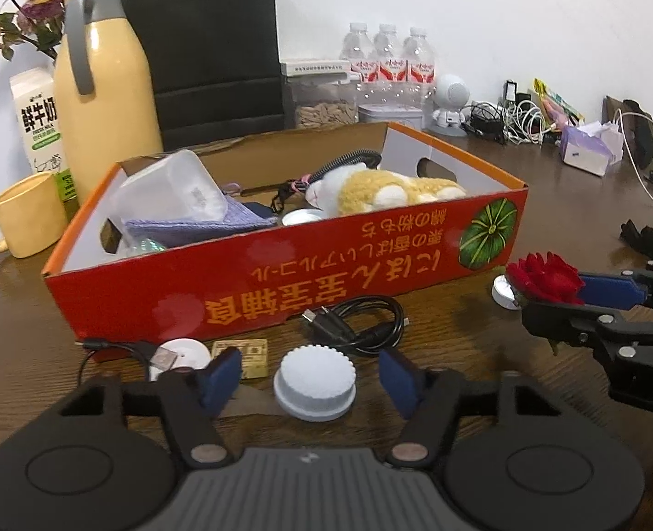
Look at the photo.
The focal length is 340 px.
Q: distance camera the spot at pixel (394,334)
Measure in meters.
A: 0.189 m
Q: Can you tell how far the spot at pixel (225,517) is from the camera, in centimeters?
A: 4.1 cm
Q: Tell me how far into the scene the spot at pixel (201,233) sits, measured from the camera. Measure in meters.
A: 0.200 m
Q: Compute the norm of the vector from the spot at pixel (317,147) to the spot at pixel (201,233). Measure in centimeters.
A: 22.9 cm
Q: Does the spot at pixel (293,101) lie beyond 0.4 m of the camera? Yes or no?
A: yes
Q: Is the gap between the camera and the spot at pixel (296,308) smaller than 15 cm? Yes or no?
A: no
